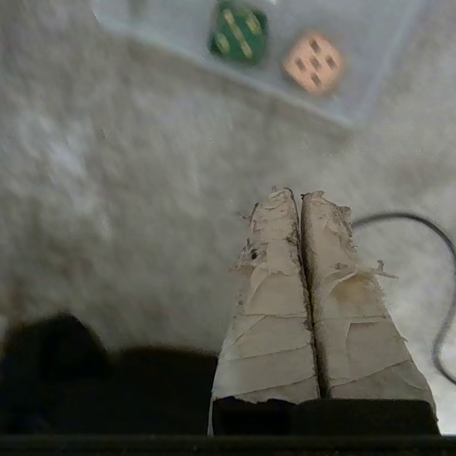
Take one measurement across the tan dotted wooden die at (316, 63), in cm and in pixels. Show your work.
Real size ≈ 4.8 cm
Opposite edges: (298, 84), (333, 45)
Size in the image = √((333 − 298)² + (84 − 45)²) = 52 px
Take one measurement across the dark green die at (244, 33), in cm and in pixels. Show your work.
Real size ≈ 5.0 cm
Opposite edges: (214, 26), (266, 39)
Size in the image = √((266 − 214)² + (39 − 26)²) = 54 px
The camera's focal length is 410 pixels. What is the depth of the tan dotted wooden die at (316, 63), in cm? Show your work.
Distance = focal length × real size ÷ size in the image = 410 × 4.8 ÷ 52 = 37.8 cm
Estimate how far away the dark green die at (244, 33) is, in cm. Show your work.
Distance = focal length × real size ÷ size in the image = 410 × 5.0 ÷ 54 = 38.0 cm
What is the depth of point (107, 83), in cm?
44.2
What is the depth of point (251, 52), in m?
0.390
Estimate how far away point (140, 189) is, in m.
0.496
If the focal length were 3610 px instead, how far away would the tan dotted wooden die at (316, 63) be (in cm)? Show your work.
Distance = focal length × real size ÷ size in the image = 3610 × 4.8 ÷ 52 = 333.2 cm
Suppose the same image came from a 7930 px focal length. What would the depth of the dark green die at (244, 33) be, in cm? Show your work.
Distance = focal length × real size ÷ size in the image = 7930 × 5.0 ÷ 54 = 734.3 cm
